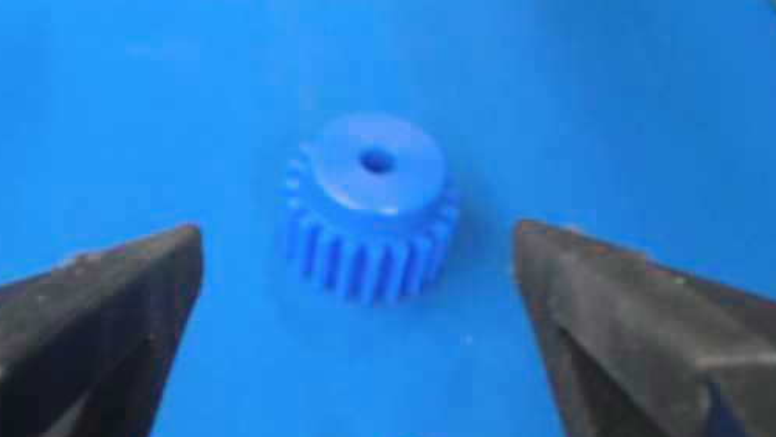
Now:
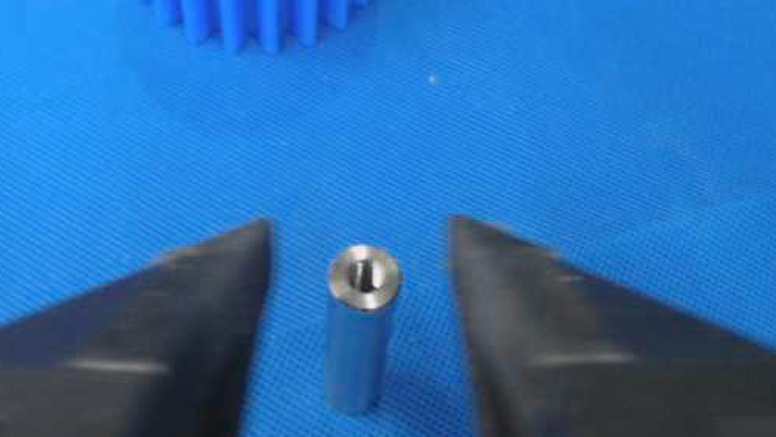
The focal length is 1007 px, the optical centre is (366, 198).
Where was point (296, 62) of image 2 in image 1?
[382, 315]
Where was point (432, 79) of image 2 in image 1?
[472, 340]
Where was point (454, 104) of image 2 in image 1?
[484, 360]
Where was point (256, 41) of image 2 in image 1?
[357, 295]
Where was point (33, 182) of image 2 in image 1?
[202, 371]
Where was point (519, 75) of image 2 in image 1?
[531, 346]
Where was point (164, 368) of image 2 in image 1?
on the gripper
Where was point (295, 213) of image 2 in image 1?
[369, 418]
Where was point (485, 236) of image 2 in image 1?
on the gripper
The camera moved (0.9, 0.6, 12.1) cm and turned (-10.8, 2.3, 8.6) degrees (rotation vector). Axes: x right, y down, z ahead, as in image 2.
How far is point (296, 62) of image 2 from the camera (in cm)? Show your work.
Same point in image 1: (382, 315)
Lens distortion: small
Without the rotation = (382, 315) rotated by (10.8, -2.3, -8.6) degrees = (345, 125)
Shift in y = 125 - 62 = 63 px
Pixels from centre = 125 - 198 = -73 px
Depth = (focal length * move down - pixels from centre * move ahead) / shift = (1007 * 0.6 - (-73) * 12.1) / 63 = (604.2 - (-883.3)) / 63 = 1487.5 / 63 = 23.6 cm
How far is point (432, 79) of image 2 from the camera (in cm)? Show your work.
Same point in image 1: (472, 340)
Lens distortion: small
Without the rotation = (472, 340) rotated by (10.8, -2.3, -8.6) degrees = (436, 136)
Shift in y = 136 - 79 = 57 px
Pixels from centre = 136 - 198 = -62 px
Depth = (focal length * move down - pixels from centre * move ahead) / shift = (1007 * 0.6 - (-62) * 12.1) / 57 = (604.2 - (-750.2)) / 57 = 1354.4 / 57 = 23.8 cm
